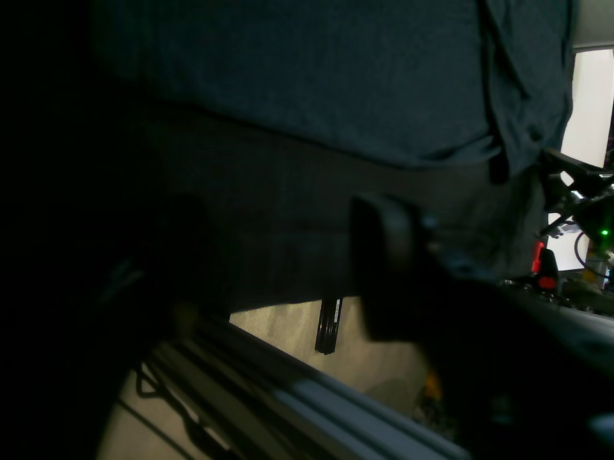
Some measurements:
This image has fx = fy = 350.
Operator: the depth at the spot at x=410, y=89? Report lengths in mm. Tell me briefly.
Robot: Roughly 242 millimeters from the viewpoint.
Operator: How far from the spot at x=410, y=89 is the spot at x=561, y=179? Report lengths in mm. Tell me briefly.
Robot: They're about 398 millimeters apart.
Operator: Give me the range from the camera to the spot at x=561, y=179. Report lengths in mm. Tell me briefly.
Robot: It's roughly 513 millimeters from the lens.
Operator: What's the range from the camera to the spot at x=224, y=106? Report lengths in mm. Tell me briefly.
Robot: Roughly 136 millimeters from the viewpoint.
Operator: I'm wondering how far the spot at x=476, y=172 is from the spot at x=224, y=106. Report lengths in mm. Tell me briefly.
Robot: Just about 298 millimeters.
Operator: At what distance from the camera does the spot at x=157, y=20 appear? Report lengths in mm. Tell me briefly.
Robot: Depth: 113 millimeters.
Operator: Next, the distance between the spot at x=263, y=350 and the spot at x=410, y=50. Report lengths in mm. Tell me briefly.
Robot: About 261 millimeters, straight-line.
